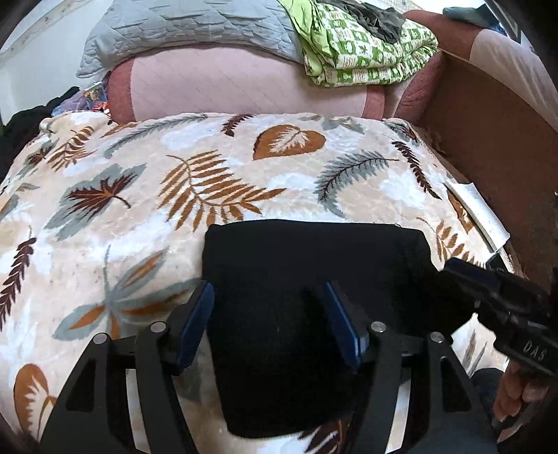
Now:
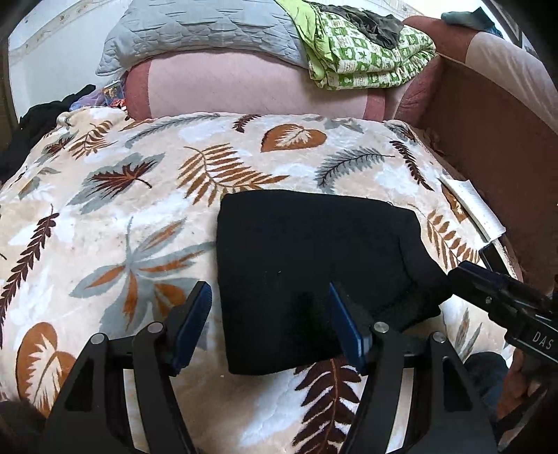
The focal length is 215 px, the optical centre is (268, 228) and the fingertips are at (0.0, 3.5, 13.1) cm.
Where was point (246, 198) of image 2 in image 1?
[235, 229]
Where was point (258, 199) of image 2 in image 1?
[250, 231]
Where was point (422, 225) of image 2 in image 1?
[432, 243]
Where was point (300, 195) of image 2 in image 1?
[297, 225]
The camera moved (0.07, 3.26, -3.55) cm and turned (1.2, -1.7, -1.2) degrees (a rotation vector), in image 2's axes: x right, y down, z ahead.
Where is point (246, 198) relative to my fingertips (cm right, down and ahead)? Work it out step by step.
Match in image 1: (235, 229)
Lens distortion: small
With the camera's turn undone = (235, 229) rotated by (-1.2, 1.7, 1.2) degrees = (241, 233)
Parallax in y = 233 − 198 = 35 px
Pixels from centre = 233 − 228 = 5 px
Depth = (focal length × move down − pixels from centre × move ahead) ÷ parallax = (215 × 3.26 − 5 × (-3.55)) ÷ 35 = (700.9 − (-17.75)) ÷ 35 = 718.65 ÷ 35 = 20.5 cm
Right of the camera = (x − centre x) × depth ÷ focal length = (246 − 268) × 20.5 ÷ 215 = -2.1 cm
Down from the camera = (y − centre y) × depth ÷ focal length = (198 − 228) × 20.5 ÷ 215 = -2.9 cm
Offset = (right, down, depth) − fingertips = (-2.1, -2.9, 20.5) − (0.0, 3.5, 13.1) = (-2.1, -6.4, 7.4) cm
Between the fingers? no
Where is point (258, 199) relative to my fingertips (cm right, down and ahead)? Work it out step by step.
Match in image 1: (250, 231)
Lens distortion: small
With the camera's turn undone = (250, 231) rotated by (-1.2, 1.7, 1.2) degrees = (256, 235)
Parallax in y = 235 − 199 = 36 px
Pixels from centre = 235 − 228 = 7 px
Depth = (focal length × move down − pixels from centre × move ahead) ÷ parallax = (215 × 3.26 − 7 × (-3.55)) ÷ 36 = (700.9 − (-24.85)) ÷ 36 = 725.75 ÷ 36 = 20.2 cm
Right of the camera = (x − centre x) × depth ÷ focal length = (258 − 268) × 20.2 ÷ 215 = -0.9 cm
Down from the camera = (y − centre y) × depth ÷ focal length = (199 − 228) × 20.2 ÷ 215 = -2.7 cm
Offset = (right, down, depth) − fingertips = (-0.9, -2.7, 20.2) − (0.0, 3.5, 13.1) = (-0.9, -6.2, 7.1) cm
Between the fingers? no
